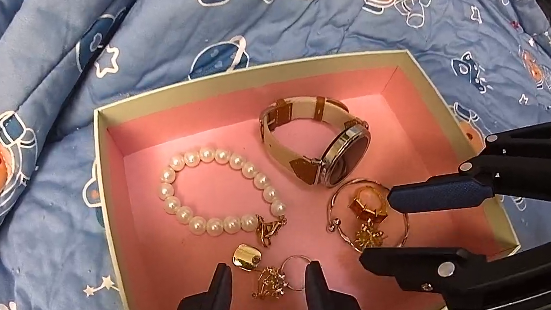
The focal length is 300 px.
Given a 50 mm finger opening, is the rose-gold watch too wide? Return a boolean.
true

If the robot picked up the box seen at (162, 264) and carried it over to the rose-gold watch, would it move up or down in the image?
up

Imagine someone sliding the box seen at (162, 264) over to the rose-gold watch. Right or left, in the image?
right

